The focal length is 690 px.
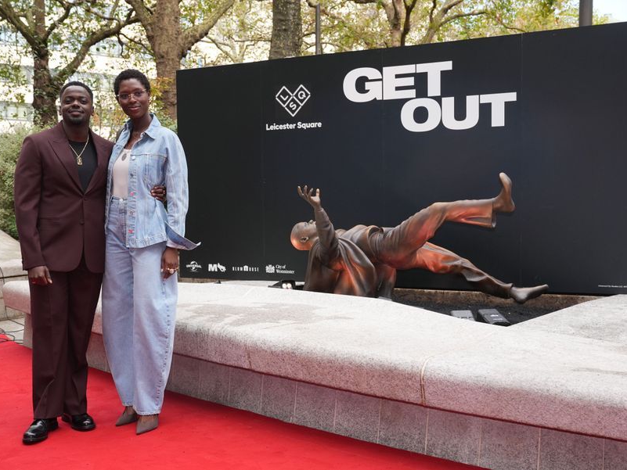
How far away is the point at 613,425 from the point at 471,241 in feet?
16.6

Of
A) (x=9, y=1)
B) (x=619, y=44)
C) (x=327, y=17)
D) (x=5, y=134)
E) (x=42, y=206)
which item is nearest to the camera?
(x=42, y=206)

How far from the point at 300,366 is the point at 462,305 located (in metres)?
5.30

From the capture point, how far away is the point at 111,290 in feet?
12.8

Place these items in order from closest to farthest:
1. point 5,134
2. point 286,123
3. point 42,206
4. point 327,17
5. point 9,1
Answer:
point 42,206
point 286,123
point 5,134
point 9,1
point 327,17

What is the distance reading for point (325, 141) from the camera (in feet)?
26.7

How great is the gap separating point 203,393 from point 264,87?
494 centimetres

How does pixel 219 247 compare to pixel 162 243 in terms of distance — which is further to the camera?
pixel 219 247

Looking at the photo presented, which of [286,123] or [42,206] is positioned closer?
[42,206]

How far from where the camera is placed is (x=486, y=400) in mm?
2984

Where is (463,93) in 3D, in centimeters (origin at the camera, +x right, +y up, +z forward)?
(161, 152, 742)

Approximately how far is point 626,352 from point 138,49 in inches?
858

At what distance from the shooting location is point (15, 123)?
14.5 metres

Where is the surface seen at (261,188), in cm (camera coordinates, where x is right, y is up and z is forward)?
(-66, 58, 856)

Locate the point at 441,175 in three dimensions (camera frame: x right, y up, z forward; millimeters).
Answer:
(1407, 657, 7615)

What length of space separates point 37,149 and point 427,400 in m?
2.43

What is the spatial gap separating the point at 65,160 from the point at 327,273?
4.15 meters

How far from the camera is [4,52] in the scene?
912 inches

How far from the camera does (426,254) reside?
7.71 meters

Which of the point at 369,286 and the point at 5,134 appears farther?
the point at 5,134

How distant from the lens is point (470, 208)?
7.43 metres

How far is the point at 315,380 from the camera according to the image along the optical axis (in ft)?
11.7

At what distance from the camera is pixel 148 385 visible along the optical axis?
3818 mm
